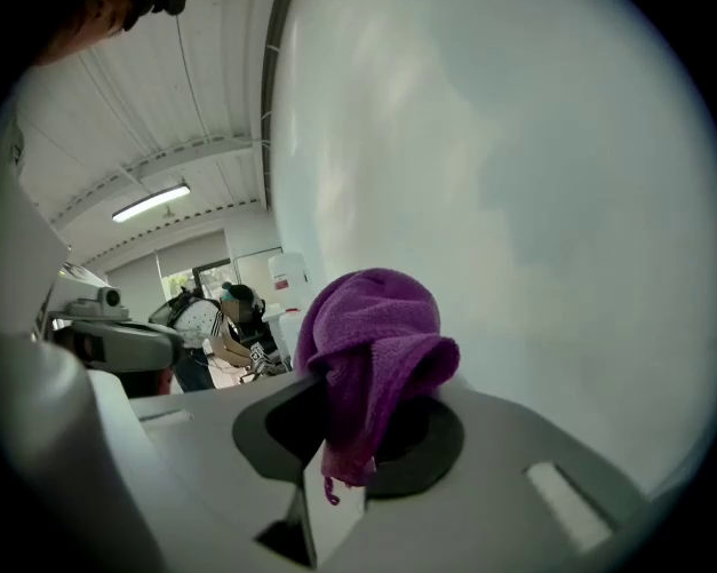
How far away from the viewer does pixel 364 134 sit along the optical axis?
283 millimetres

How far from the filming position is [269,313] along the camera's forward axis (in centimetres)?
206.4

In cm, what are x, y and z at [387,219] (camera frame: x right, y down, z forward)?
(5.5, -13.0, 31.8)

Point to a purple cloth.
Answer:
(376, 329)

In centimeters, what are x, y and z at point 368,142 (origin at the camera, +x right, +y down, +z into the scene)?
(2.0, -28.6, 28.3)

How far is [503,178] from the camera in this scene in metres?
0.129

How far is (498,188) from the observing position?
0.452 feet

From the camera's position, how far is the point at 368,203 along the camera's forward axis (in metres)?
0.351

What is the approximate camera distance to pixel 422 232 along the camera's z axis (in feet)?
0.830

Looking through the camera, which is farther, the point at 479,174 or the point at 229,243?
the point at 229,243

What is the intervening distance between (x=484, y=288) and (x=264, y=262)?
3.985m

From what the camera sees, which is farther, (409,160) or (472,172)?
(409,160)

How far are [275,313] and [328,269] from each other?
1592mm

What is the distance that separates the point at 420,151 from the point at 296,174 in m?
0.855

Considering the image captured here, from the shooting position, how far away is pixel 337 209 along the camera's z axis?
493 millimetres

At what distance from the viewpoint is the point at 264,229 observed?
11.656ft

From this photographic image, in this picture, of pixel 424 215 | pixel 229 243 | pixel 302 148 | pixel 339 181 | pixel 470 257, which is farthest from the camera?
pixel 229 243

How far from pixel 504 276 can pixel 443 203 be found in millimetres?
122
